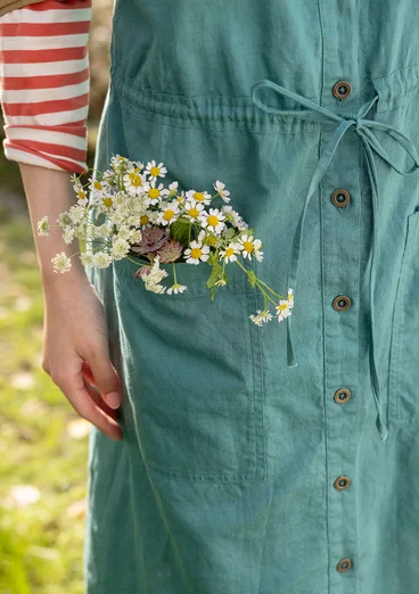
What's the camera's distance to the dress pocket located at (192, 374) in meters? 1.36
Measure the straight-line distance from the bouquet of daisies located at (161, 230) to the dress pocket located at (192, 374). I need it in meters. 0.17
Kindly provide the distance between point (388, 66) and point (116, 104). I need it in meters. 0.29
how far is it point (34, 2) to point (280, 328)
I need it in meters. 0.42
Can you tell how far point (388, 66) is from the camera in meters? 1.29
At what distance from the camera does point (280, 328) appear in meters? 1.34
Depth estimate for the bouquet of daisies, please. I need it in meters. 1.30
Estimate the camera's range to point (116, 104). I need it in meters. 1.38
